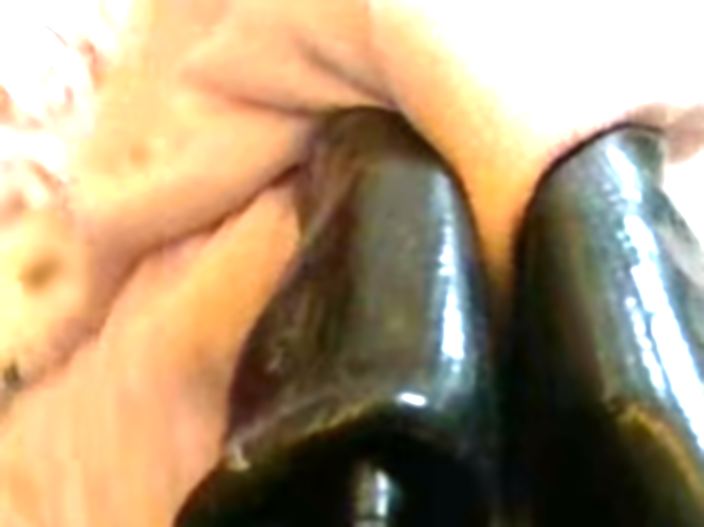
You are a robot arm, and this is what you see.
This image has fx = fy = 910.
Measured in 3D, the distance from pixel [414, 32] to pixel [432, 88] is 6mm.
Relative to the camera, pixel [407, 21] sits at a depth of 75mm.
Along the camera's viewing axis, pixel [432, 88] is 71mm out.
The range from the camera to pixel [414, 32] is 74mm.
